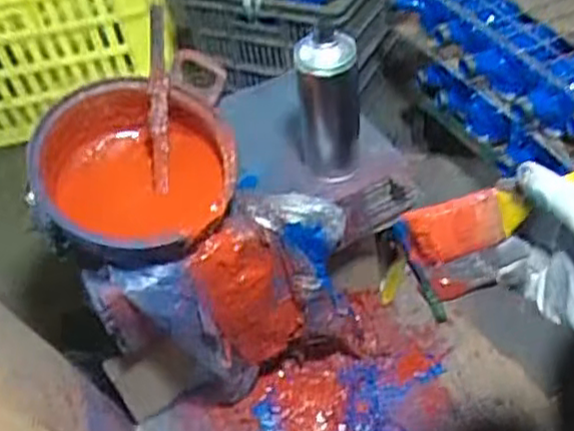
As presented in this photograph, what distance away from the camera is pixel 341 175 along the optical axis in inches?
32.14

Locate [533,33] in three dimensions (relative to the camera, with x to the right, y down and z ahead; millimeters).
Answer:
(334, -247, 924)

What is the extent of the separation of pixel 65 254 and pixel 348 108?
0.349m

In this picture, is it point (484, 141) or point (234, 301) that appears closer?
point (234, 301)

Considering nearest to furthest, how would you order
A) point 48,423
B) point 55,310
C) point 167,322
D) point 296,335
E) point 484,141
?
point 48,423
point 167,322
point 296,335
point 55,310
point 484,141

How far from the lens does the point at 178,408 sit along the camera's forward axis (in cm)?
88.6

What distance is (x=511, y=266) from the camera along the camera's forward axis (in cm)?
45.4

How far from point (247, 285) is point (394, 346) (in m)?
0.278

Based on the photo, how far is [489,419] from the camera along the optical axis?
855 millimetres

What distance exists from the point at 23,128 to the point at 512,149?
89.5 centimetres

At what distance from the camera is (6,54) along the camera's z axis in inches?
46.80

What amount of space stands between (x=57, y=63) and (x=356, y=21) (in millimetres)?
537

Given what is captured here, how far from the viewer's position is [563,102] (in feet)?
2.815

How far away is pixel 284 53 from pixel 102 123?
742 millimetres

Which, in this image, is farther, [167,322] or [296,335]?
[296,335]

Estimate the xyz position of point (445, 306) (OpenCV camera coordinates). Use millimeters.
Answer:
(227, 130, 983)

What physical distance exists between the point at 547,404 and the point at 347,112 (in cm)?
43.9

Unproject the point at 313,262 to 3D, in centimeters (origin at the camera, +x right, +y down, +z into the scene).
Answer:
(2.9, 5.2, 78.0)

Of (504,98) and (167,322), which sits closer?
(167,322)

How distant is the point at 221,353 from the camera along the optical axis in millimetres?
802

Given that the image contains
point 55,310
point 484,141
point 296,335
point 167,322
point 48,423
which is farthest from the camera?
point 484,141

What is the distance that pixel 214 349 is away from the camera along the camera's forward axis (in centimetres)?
79.3

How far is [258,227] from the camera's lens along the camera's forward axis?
736 millimetres
